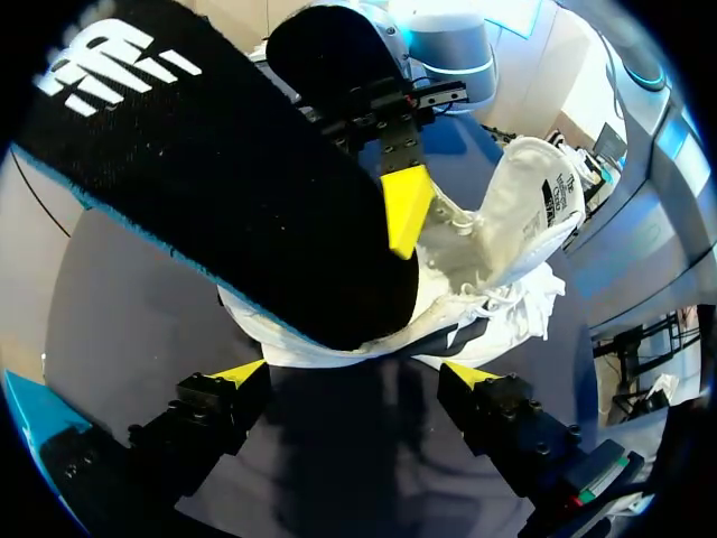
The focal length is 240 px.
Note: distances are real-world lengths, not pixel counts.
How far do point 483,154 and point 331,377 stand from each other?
435 millimetres

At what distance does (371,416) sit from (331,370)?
0.052 meters

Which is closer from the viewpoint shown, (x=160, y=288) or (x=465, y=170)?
(x=160, y=288)

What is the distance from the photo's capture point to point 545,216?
9.3 centimetres

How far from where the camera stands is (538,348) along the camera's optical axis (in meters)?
0.200

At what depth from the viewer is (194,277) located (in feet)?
0.692

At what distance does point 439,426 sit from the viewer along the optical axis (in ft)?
0.545

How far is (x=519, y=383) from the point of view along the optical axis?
0.063 metres

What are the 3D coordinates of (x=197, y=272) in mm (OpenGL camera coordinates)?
(-170, 2, -214)

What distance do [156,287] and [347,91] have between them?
0.895 ft

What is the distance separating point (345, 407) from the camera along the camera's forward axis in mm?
172

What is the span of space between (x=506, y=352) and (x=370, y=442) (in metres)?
0.159

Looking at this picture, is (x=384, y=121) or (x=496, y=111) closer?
(x=384, y=121)

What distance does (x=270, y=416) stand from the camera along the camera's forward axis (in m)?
0.162

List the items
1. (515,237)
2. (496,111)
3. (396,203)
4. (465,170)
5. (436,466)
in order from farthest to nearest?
(496,111) > (465,170) > (436,466) > (515,237) > (396,203)

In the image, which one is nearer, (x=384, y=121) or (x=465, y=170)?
(x=384, y=121)

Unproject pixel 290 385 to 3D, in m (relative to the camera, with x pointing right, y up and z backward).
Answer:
(-0.054, -0.092, -0.177)

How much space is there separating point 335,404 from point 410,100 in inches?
8.85

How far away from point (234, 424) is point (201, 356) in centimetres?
15.8

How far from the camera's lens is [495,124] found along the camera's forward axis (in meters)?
1.783

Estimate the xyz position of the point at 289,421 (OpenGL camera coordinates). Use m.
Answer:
(-0.055, -0.121, -0.162)

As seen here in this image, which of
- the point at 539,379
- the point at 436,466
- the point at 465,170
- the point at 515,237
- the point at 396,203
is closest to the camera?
the point at 396,203

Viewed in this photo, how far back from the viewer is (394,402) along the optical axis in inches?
6.91
